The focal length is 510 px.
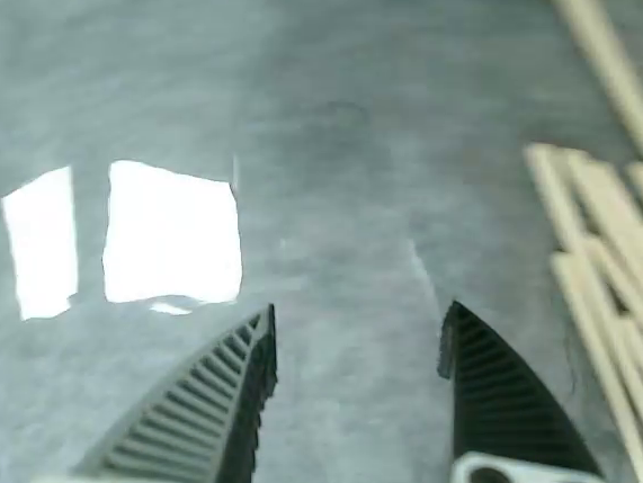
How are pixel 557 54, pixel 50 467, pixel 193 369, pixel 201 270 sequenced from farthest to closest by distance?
pixel 50 467, pixel 201 270, pixel 557 54, pixel 193 369

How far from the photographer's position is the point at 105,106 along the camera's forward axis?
0.487 ft

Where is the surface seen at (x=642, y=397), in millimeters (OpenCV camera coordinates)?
(121, 59, 194)

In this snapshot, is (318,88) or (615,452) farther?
(615,452)

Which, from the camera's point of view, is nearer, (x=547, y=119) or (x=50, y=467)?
(x=547, y=119)

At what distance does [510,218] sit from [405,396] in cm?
7.8

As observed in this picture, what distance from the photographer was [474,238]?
0.169 m

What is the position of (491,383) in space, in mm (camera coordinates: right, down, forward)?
(32, 26, 95)

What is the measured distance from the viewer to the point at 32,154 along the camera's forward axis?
154 millimetres

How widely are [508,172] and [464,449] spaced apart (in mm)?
103

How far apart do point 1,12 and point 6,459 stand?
16.8 cm

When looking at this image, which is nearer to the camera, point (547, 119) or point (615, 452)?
point (547, 119)

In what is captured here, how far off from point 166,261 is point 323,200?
0.185 feet

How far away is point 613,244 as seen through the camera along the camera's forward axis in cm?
16.8

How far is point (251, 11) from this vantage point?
140 mm

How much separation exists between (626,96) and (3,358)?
224 millimetres

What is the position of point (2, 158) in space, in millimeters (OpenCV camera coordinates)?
(-97, -25, 154)

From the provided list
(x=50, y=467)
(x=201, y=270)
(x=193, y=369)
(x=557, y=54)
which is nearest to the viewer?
(x=193, y=369)

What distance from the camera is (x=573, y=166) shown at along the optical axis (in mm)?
158

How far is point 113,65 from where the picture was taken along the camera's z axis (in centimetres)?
14.4

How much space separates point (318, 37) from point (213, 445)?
0.109 m

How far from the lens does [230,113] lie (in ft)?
0.493

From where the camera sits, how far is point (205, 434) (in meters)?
0.086
